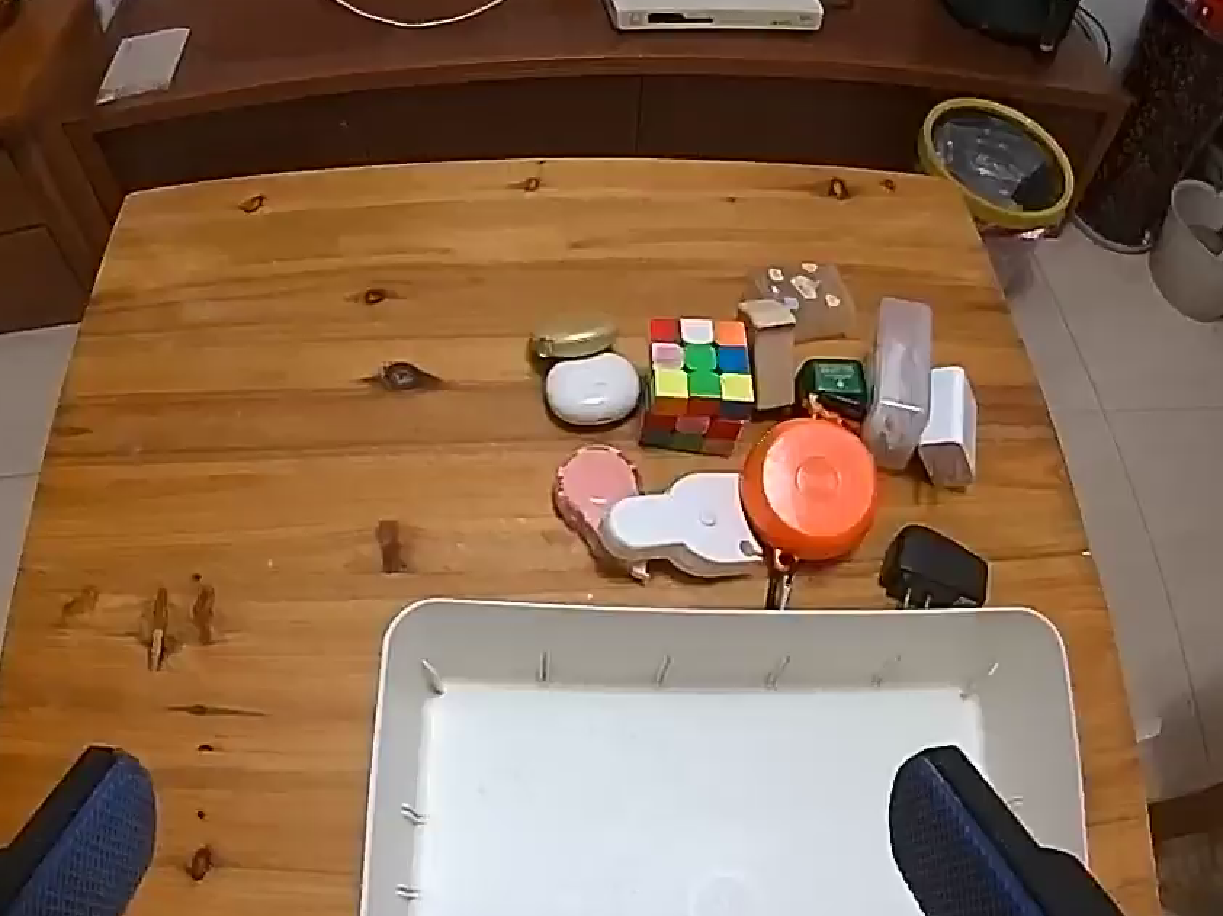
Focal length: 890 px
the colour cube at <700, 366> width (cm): 6
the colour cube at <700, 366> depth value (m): 0.46
